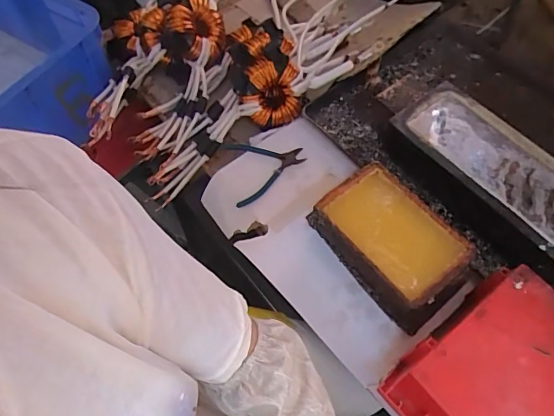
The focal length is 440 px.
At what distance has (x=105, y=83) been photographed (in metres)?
0.789

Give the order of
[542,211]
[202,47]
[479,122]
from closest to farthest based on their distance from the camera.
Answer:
[542,211]
[479,122]
[202,47]

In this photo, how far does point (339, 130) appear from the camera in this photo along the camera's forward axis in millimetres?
779

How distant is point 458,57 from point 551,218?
0.418 metres

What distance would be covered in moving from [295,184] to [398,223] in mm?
182

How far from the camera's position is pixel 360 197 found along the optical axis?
2.211ft

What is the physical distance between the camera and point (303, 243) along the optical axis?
2.210 ft

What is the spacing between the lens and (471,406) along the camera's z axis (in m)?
0.458

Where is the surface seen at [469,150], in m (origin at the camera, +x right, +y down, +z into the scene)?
(0.294, -0.088, 0.664)

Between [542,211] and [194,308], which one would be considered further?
[542,211]

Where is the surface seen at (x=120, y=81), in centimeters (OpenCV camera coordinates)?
(-27.7, -22.5, 77.2)

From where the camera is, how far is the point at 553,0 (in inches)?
36.41

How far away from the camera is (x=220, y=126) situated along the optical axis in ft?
2.525

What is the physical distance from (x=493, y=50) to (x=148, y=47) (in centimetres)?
68.9

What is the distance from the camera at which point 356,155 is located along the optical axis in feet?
2.461

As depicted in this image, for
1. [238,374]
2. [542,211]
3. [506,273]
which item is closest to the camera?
[238,374]

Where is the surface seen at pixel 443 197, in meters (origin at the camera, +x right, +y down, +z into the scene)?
(0.262, -0.017, 0.686)

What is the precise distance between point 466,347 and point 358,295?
0.176 m

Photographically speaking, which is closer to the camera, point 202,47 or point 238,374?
point 238,374

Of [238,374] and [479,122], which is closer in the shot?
[238,374]

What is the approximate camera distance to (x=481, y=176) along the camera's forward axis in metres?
0.634

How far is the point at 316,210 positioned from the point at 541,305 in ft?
0.989

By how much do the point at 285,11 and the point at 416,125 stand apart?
1.464ft
